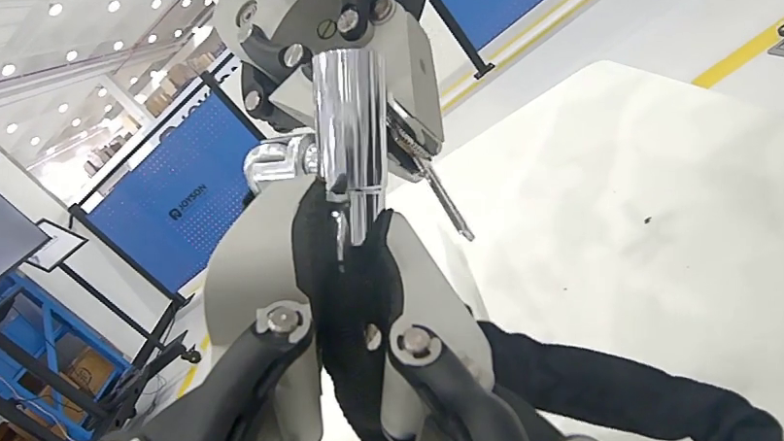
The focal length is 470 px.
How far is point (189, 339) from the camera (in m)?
3.127
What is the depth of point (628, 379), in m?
0.226
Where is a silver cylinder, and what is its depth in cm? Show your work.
Location: (352, 113)
Edge pixels: (347, 49), (358, 245)
Size in pixels = sqrt((358 - 347)**2 + (245 - 49)**2) = 196 px
Physical size ~ 4.8 cm
Distance = focal length * physical size / size in pixels = 470 * 4.8 / 196 = 11.5 cm
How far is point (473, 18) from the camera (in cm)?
288.4
